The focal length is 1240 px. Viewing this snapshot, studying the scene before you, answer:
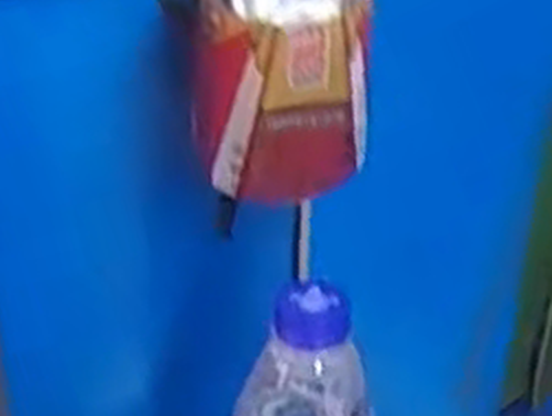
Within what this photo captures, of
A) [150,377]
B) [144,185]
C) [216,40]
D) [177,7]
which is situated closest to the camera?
[216,40]

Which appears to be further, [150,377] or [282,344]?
[150,377]

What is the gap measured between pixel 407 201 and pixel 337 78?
0.241 m

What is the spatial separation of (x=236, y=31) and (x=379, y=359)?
352 millimetres

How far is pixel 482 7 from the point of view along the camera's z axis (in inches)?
24.25

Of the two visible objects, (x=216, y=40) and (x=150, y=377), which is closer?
(x=216, y=40)

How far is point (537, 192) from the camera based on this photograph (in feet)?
2.258

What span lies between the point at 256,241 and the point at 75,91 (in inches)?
5.54

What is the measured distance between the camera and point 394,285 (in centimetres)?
75.0

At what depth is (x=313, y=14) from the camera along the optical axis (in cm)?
47.4

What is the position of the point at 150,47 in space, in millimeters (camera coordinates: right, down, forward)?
(-56, -72, 559)

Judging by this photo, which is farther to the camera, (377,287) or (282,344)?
(377,287)

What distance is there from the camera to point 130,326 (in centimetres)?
69.1

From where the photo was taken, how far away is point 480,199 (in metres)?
0.701

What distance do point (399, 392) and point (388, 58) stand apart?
236 mm

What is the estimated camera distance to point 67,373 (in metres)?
0.703

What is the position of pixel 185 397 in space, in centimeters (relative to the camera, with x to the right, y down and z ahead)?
(-5.2, 11.0, 71.8)

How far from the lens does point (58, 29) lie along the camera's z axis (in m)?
0.537

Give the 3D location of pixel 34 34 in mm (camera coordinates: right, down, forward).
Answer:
(-104, -75, 534)

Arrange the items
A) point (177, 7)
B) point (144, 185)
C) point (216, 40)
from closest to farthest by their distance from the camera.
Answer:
point (216, 40), point (177, 7), point (144, 185)

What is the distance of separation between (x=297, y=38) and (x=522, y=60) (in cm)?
20.3

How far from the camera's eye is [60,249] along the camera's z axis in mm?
655

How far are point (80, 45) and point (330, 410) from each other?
0.636 ft
